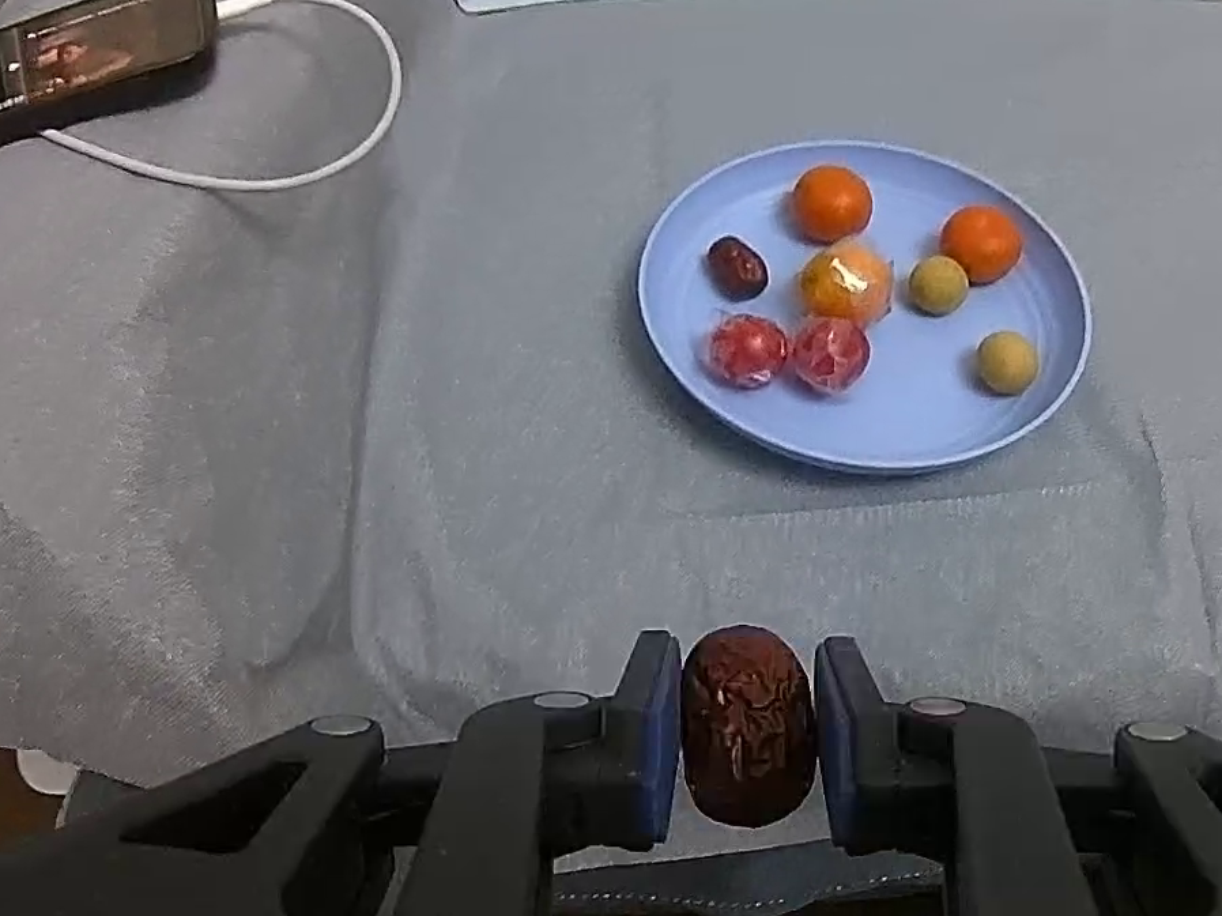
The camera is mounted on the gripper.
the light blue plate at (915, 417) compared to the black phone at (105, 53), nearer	The black phone.
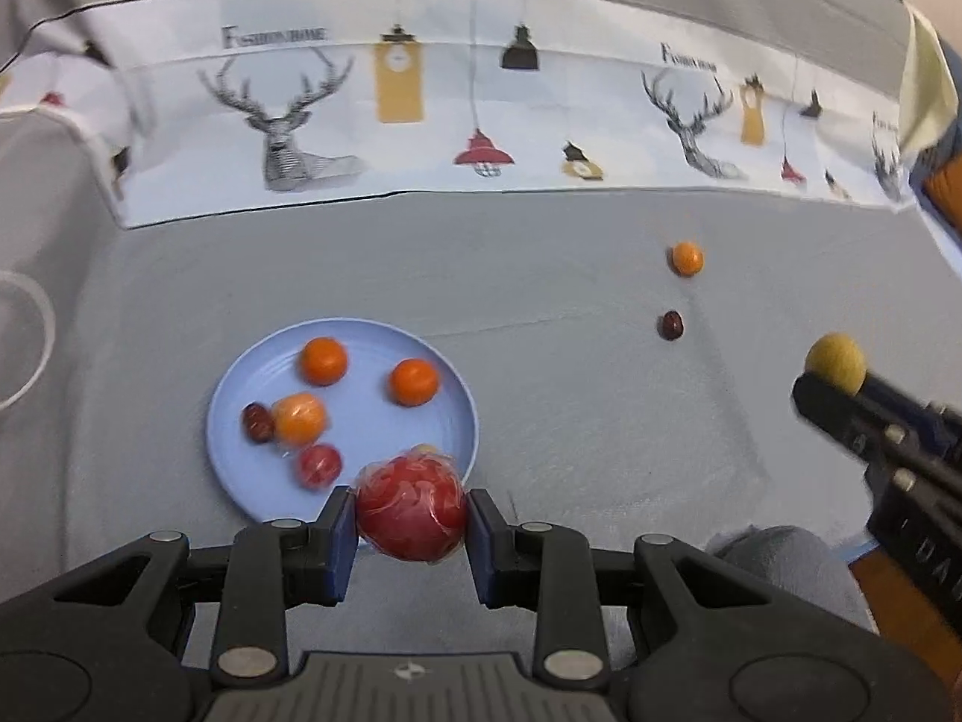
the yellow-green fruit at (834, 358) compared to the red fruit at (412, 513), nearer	The red fruit.
